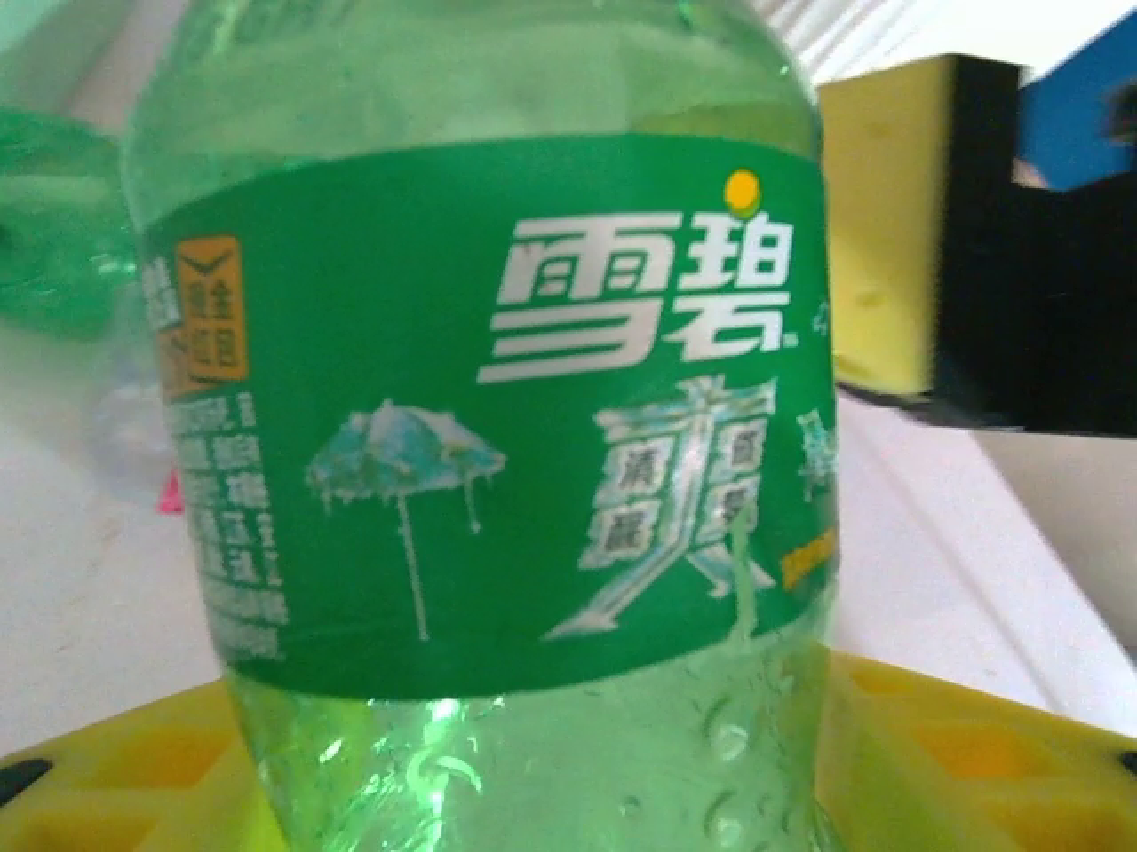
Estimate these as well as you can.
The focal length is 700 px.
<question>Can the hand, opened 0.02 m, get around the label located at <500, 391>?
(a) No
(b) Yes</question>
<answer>a</answer>
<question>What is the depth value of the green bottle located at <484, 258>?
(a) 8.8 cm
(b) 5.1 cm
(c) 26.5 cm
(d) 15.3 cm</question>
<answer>b</answer>
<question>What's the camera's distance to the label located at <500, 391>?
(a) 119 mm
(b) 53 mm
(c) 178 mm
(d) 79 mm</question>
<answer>b</answer>
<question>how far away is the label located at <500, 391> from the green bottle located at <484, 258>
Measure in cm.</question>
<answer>1.0 cm</answer>
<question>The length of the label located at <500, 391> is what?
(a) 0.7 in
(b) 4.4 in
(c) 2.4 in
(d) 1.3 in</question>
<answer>c</answer>
